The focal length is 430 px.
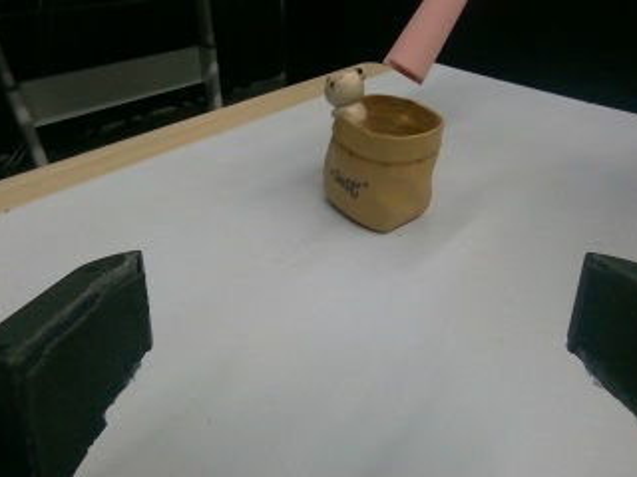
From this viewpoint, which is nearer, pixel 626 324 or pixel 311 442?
pixel 626 324

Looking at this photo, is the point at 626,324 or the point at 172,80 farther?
the point at 172,80

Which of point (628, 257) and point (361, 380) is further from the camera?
point (628, 257)

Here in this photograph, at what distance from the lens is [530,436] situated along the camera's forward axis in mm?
203

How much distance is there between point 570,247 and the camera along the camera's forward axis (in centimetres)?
31.7

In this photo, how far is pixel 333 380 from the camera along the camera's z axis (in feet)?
0.734

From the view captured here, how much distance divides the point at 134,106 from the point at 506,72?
72.95 inches

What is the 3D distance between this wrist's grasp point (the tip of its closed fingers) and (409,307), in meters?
0.162

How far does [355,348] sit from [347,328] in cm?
1.4

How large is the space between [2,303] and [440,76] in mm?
574

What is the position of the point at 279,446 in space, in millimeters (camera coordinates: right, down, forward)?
(-18, 95, 196)

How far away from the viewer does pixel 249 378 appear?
0.732ft

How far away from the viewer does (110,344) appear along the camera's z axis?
7.4cm

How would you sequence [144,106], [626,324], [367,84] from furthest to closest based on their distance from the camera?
[144,106], [367,84], [626,324]

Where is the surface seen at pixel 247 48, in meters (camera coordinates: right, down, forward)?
(-0.358, -0.965, 2.189)

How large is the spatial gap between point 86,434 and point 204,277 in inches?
8.50

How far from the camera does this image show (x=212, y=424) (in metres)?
0.203

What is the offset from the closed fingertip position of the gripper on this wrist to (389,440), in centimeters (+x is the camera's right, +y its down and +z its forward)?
(2.3, 8.6, 8.6)

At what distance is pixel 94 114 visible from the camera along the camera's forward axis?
1.923 meters

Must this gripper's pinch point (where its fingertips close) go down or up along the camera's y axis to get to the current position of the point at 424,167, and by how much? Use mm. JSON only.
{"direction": "up", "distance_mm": 56}

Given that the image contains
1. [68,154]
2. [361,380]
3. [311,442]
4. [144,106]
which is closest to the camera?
[311,442]

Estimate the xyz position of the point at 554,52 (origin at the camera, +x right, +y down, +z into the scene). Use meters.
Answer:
(0.366, -0.289, 0.664)

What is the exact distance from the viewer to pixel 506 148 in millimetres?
442

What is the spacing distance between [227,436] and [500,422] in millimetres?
130

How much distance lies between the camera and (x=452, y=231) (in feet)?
1.072

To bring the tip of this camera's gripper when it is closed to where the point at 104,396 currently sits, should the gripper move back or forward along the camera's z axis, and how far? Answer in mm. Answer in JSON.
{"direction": "back", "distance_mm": 41}

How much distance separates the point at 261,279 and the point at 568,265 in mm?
213
